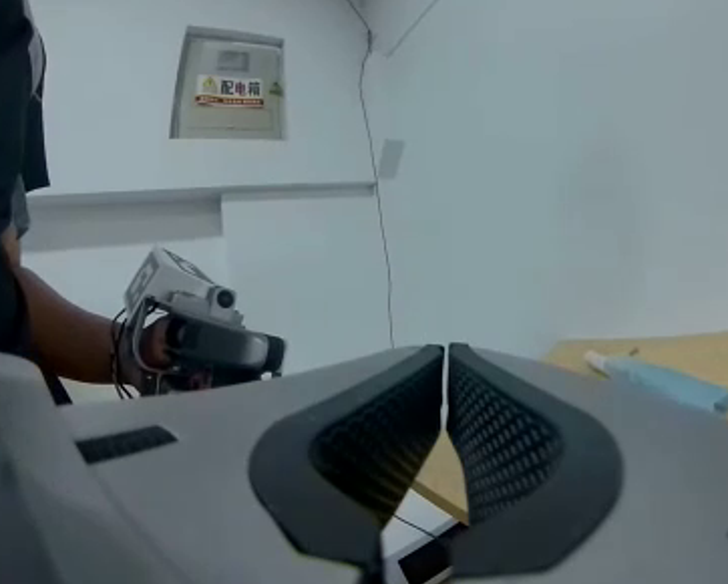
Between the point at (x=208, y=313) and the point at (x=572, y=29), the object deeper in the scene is the point at (x=572, y=29).
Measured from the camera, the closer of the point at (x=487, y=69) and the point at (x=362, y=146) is the point at (x=487, y=69).
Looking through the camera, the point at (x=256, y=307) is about 1198 mm away.
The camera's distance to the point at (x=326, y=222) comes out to 1285 mm.
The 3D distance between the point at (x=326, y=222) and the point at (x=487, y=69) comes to 873 mm.
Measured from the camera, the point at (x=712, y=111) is 273 mm away.
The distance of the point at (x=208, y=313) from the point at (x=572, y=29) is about 980 mm.
